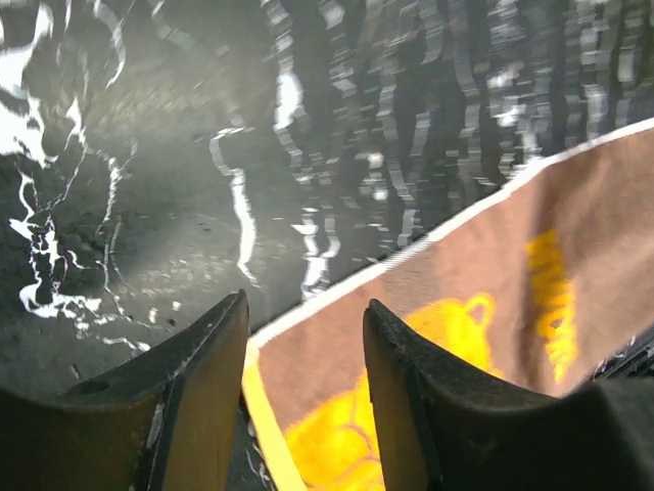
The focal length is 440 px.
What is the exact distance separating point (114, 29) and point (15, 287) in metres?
0.114

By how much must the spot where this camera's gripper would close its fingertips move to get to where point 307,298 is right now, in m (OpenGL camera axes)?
(-0.004, -0.011, -0.111)

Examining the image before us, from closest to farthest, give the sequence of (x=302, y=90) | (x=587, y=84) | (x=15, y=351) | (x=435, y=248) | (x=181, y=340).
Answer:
(x=181, y=340) → (x=15, y=351) → (x=302, y=90) → (x=435, y=248) → (x=587, y=84)

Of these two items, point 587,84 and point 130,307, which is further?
point 587,84

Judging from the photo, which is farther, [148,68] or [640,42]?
[640,42]

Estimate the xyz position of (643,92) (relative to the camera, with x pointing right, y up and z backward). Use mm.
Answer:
(316, 153, -451)

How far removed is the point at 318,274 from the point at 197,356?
0.171 metres

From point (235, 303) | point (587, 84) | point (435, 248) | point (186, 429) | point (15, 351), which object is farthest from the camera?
point (587, 84)

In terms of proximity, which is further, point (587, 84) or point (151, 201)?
point (587, 84)

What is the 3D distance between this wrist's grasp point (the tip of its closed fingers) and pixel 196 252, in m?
0.089

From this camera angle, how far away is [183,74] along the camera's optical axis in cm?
19.7

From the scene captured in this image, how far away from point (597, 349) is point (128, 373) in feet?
1.473

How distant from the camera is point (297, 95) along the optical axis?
23.2 centimetres

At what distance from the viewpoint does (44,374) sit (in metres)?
0.186

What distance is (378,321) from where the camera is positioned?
11.8 cm

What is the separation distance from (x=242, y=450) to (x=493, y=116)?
28.2cm

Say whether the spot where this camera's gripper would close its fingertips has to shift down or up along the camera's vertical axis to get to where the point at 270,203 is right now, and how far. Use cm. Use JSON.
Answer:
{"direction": "up", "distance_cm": 4.3}

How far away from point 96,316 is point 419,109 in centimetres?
22.0

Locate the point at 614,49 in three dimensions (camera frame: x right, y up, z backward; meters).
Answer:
(0.258, 0.176, -0.405)

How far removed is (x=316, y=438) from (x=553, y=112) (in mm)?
314

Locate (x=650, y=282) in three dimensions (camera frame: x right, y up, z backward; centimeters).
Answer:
(29.3, -3.4, -40.8)

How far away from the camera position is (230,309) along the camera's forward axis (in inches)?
5.07

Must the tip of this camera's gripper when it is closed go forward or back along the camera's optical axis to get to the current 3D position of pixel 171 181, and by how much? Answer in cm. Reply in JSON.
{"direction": "forward", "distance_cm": 5.4}

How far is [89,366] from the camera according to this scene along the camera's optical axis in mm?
196

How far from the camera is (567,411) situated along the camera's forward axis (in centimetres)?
3.8

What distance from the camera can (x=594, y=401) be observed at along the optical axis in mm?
34

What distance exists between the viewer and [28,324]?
179 mm
